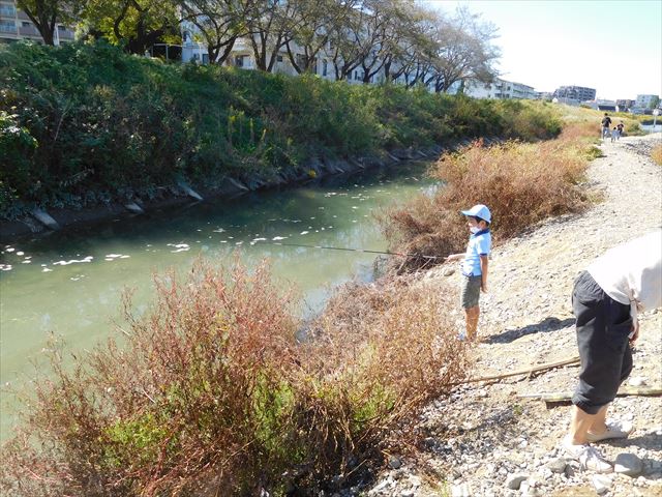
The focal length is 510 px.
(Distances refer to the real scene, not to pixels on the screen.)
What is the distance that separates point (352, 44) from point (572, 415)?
35203 millimetres

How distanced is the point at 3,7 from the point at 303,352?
48057 mm

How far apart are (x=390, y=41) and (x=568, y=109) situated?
34826mm

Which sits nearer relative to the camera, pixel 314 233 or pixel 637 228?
pixel 637 228

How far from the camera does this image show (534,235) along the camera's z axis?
31.3ft

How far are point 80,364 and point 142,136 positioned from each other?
1288 cm

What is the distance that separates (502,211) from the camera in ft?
33.7

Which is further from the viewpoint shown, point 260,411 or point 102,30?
point 102,30

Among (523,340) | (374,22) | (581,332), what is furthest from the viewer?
(374,22)

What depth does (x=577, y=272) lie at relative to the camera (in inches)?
270

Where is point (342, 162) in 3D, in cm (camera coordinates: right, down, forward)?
(59, -426, 2520)

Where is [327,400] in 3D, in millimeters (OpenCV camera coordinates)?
(-24, 1011, 3410)

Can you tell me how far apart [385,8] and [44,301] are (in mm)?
34449

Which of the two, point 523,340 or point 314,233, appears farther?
point 314,233

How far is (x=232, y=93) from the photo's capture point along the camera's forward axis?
21703 mm

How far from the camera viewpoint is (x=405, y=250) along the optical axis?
9688 millimetres

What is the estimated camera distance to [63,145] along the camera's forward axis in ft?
43.9

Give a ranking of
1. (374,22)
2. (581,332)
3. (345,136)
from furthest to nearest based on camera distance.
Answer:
(374,22)
(345,136)
(581,332)

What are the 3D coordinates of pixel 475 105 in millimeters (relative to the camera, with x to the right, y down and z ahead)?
(11394, -11312, 40344)

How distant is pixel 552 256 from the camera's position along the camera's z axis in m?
8.02

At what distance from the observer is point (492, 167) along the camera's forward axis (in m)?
10.3

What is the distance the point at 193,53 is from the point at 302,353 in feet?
173

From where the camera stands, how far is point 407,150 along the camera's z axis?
3100 centimetres
